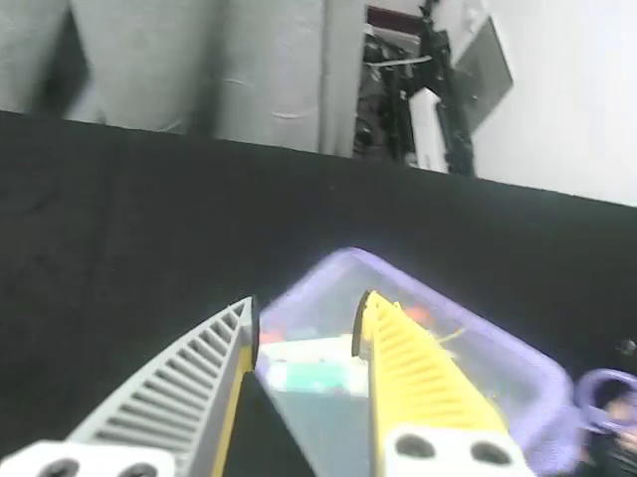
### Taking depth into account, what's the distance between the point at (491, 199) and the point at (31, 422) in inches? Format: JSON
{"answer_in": 18.5}

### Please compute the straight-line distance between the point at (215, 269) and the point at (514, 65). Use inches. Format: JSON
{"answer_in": 35.5}

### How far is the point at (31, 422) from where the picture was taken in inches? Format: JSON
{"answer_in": 12.5}

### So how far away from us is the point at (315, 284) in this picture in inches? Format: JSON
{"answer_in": 15.9}

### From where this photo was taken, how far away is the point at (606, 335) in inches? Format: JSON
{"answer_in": 17.6}

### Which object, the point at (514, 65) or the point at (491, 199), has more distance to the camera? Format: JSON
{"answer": "point at (514, 65)"}

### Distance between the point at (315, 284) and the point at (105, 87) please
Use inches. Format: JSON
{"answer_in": 12.7}

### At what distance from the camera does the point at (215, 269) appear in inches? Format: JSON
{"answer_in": 15.7}

